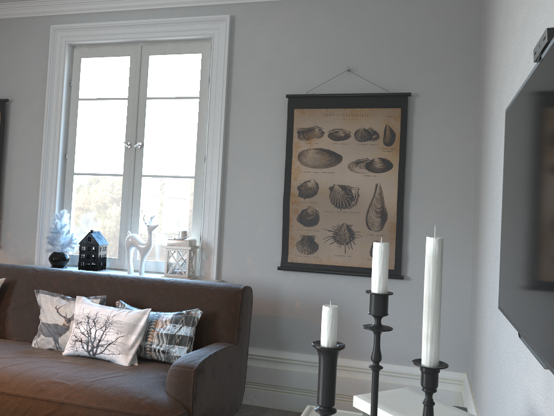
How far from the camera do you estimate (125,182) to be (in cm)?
382

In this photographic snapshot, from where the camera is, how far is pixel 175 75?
375cm

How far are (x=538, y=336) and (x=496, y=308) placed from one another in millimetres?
969

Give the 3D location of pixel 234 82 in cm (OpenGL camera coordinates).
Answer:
(-29, 85, -357)

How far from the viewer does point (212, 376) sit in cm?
251

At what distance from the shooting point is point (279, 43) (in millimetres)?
3492

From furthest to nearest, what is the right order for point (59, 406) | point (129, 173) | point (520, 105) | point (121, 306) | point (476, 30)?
point (129, 173), point (476, 30), point (121, 306), point (59, 406), point (520, 105)

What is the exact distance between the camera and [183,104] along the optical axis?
3722mm

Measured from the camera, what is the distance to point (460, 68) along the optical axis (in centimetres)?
317

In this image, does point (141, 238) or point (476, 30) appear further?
point (141, 238)

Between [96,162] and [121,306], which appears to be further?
[96,162]

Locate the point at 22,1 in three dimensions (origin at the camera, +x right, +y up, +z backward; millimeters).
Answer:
(-1917, 1554, -3976)

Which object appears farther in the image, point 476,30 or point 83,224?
point 83,224

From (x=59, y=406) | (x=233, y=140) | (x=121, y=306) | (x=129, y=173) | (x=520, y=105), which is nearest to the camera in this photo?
(x=520, y=105)

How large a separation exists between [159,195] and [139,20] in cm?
125

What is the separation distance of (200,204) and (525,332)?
2726 mm

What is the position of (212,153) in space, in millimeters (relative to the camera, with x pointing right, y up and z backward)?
(-438, 366, -3582)

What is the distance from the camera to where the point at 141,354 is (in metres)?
2.76

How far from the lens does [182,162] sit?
3.71 meters

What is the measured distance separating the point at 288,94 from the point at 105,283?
1.62 meters

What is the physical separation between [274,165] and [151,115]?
1014 mm

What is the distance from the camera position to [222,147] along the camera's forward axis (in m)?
3.54

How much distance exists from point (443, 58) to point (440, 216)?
0.96 meters
